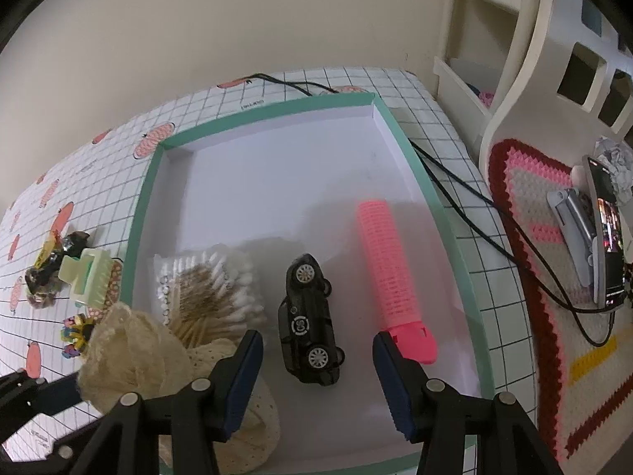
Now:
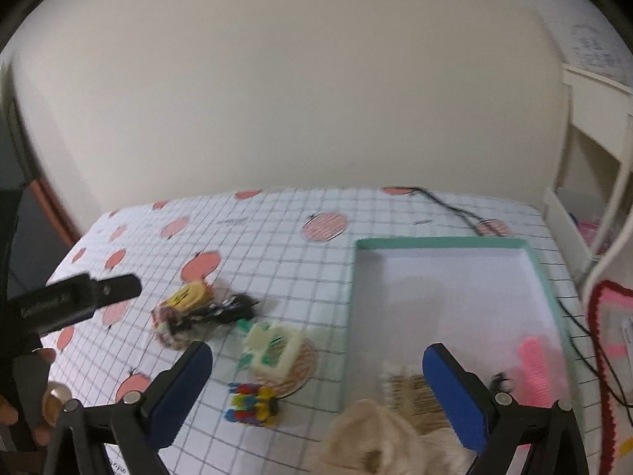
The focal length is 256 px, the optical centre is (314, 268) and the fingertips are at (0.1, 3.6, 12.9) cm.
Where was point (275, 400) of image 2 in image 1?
[91, 327]
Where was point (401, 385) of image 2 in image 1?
[168, 283]
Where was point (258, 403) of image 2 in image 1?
[71, 333]
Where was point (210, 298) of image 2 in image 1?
[58, 247]
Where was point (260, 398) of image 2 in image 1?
[72, 327]
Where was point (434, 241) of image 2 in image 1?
[246, 115]
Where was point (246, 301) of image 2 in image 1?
[78, 238]
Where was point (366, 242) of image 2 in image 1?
[170, 140]
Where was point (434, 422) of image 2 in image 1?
[215, 330]
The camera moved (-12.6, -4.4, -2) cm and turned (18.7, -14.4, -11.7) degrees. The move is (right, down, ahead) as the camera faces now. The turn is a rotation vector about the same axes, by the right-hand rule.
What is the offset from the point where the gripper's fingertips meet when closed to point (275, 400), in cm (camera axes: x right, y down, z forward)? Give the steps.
In image 1: (91, 327)
Lens distortion: too large to triangulate
Depth by eye ≈ 19.1 cm
Right of the camera ≈ -3.3 cm
Down from the camera ≈ 10.9 cm
From the fingertips = (right, down, depth) − fingertips = (-3.3, 10.9, 19.1) − (0.1, 3.6, 12.9) = (-3.4, 7.3, 6.2) cm
Would the fingertips close on that exact spot? no
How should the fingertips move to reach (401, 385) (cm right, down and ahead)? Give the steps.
In image 1: (168, 283)
Lens distortion: too large to triangulate
Depth by eye ≈ 17.4 cm
Right of the camera ≈ 6.6 cm
Down from the camera ≈ 8.9 cm
From the fingertips = (right, down, depth) − fingertips = (6.6, 8.9, 17.4) − (0.1, 3.6, 12.9) = (6.5, 5.3, 4.5) cm
Would the fingertips close on that exact spot? no
